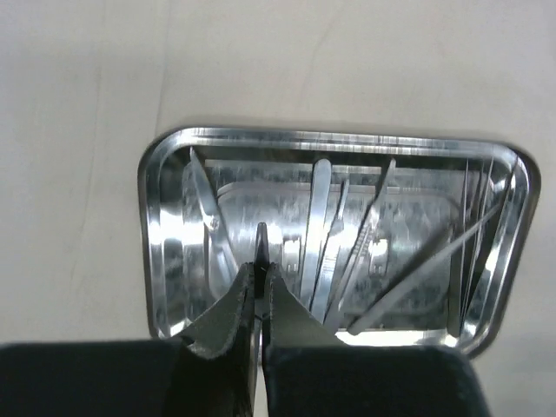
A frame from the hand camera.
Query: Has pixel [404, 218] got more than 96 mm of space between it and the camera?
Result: Yes.
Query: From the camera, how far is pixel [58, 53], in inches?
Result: 7 in.
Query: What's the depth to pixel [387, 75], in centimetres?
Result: 19 cm.
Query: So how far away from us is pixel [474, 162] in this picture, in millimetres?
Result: 211 mm.
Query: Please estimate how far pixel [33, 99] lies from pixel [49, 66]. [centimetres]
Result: 2 cm.
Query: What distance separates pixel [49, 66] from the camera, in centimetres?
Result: 18 cm.
